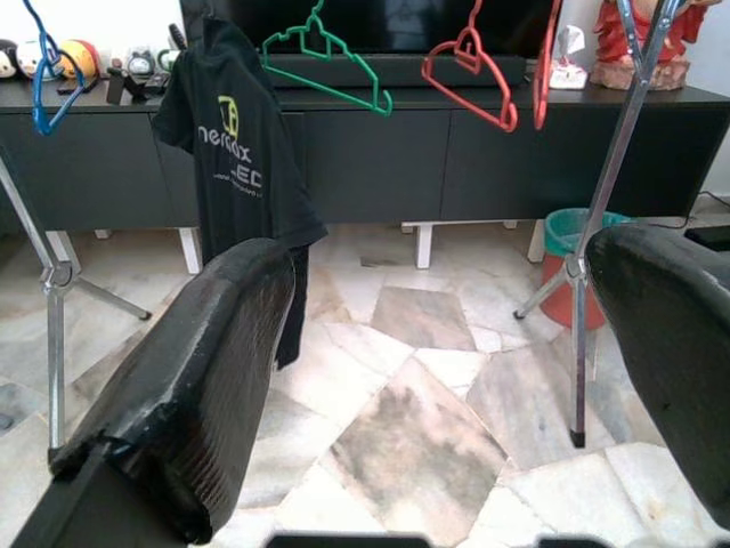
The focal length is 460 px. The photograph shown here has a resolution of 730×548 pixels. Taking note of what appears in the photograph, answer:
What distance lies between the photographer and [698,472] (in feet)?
0.246

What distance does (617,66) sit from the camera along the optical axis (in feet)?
4.208

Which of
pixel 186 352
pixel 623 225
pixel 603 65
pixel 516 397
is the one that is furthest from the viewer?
pixel 603 65

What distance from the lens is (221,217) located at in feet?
2.881

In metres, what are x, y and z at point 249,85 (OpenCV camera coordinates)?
(-0.173, -0.272, 0.669)

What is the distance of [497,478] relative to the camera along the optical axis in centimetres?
90.5

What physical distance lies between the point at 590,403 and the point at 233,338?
1.170 meters

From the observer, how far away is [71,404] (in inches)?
41.02

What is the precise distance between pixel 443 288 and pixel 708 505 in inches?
53.95

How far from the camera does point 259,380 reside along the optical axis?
3.27 inches

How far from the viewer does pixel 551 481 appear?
2.975ft

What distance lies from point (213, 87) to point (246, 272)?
75.8cm

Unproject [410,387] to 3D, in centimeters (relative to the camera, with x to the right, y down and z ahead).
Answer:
(10.0, 27.5, 109.6)

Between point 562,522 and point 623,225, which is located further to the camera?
point 562,522

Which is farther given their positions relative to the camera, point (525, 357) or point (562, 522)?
point (525, 357)

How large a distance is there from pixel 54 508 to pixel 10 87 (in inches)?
62.56

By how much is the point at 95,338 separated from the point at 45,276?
0.362 m

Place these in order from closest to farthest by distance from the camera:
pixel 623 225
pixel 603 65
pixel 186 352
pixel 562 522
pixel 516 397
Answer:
pixel 186 352 → pixel 623 225 → pixel 562 522 → pixel 516 397 → pixel 603 65

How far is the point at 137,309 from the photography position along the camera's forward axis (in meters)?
1.235

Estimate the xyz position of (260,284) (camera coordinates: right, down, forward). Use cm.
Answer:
(-1.9, 0.2, 8.2)

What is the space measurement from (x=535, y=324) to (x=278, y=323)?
1303 mm

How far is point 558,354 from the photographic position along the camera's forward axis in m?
1.198

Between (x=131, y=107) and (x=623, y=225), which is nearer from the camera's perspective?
(x=623, y=225)
